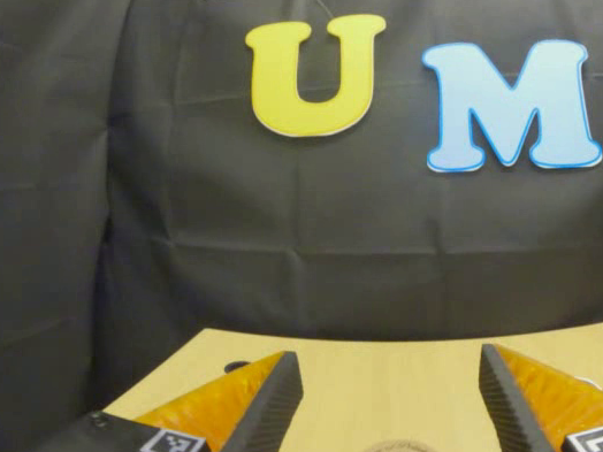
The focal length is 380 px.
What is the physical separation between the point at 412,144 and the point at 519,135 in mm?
143

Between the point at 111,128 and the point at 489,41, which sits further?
the point at 111,128

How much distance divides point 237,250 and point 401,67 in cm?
36.8

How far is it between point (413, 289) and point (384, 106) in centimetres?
27.9

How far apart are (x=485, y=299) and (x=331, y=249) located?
221mm

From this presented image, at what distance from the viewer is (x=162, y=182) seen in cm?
55.5

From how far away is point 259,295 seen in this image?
52.7 centimetres

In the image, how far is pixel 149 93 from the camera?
551 mm

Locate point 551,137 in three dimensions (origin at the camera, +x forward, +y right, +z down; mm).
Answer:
(380, 318, -127)

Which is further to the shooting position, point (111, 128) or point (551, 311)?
point (111, 128)

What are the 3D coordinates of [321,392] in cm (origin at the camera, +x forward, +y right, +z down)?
(37.4, 1.2, 21.1)

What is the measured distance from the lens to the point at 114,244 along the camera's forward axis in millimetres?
601

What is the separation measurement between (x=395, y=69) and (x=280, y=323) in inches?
17.18

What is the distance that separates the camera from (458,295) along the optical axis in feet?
1.470

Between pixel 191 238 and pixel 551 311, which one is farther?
pixel 191 238

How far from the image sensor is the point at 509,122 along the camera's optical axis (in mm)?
395

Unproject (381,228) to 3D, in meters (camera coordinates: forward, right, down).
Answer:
(0.468, 0.103, 0.004)

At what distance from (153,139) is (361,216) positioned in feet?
1.188

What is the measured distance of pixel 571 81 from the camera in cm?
36.2

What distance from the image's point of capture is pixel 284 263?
1.672ft

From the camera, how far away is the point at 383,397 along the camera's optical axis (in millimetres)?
351
